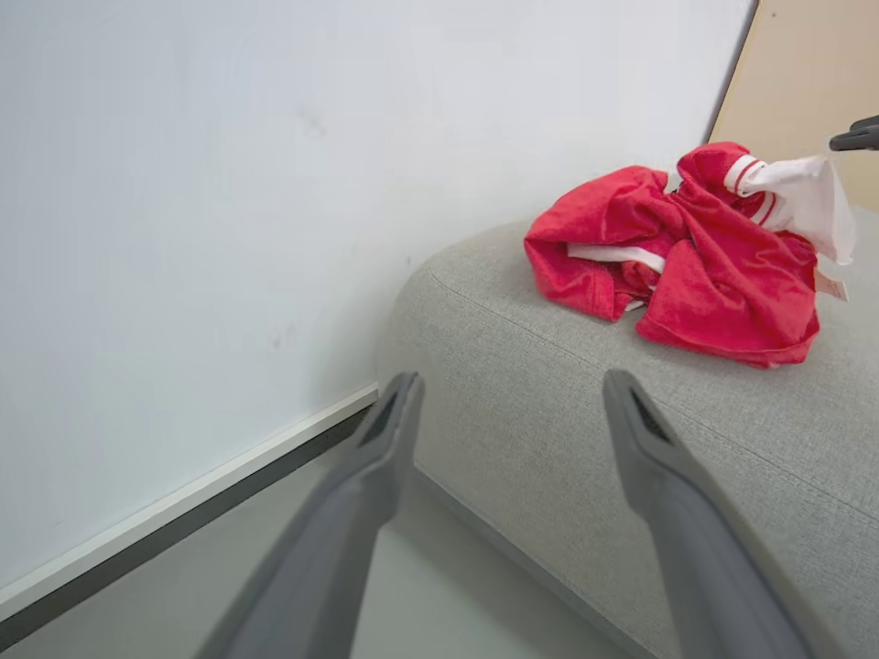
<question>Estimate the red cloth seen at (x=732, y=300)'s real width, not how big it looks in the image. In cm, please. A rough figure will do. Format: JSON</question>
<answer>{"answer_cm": 23}</answer>
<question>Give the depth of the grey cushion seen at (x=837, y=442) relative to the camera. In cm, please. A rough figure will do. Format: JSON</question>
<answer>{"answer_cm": 31}</answer>
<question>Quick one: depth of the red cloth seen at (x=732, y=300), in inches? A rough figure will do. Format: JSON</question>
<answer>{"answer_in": 14}</answer>
